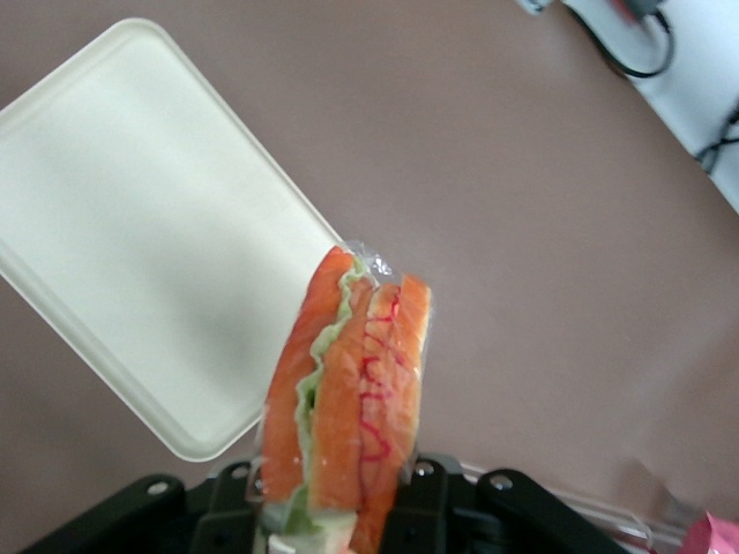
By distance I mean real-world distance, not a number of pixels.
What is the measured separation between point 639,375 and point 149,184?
576mm

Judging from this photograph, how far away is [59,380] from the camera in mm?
437

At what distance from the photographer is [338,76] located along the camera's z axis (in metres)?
0.46

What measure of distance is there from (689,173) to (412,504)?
22.72 inches

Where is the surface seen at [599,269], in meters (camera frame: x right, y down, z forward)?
(0.256, -0.009, 0.503)

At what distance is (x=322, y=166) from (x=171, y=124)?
0.16 meters

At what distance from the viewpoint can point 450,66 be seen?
1.561 feet

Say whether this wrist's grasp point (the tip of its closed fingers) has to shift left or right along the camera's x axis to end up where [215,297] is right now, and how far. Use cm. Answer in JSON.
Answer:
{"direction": "left", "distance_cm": 15.2}

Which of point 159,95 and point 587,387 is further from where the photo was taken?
point 587,387

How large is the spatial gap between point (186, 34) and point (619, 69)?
467mm

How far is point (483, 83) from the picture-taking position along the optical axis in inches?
18.92

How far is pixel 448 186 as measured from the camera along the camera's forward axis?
480 mm

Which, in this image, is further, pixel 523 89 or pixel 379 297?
pixel 523 89

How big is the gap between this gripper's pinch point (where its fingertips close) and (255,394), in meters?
0.33

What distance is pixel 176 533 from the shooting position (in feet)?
0.26

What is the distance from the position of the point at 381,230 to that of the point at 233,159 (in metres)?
0.17

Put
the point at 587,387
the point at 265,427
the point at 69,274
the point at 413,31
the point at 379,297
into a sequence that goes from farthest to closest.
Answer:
the point at 587,387
the point at 413,31
the point at 69,274
the point at 379,297
the point at 265,427

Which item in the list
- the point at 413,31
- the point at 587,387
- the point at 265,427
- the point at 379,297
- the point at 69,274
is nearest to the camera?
the point at 265,427

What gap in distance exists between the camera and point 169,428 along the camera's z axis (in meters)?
0.45

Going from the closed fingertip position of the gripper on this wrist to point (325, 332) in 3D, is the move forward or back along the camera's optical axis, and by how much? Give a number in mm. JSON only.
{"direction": "back", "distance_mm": 28}

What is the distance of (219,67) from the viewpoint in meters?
0.45

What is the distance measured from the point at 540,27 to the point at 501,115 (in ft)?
0.36

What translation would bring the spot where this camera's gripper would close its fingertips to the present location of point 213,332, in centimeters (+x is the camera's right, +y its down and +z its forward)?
(-15.5, 0.3, 29.8)

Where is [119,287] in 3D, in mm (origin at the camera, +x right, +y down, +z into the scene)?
(-255, 10, 441)

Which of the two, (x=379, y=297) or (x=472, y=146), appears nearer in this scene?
(x=379, y=297)

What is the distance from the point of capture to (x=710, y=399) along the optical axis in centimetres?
52.5

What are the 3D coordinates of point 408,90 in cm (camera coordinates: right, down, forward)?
(3.6, -19.9, 47.1)
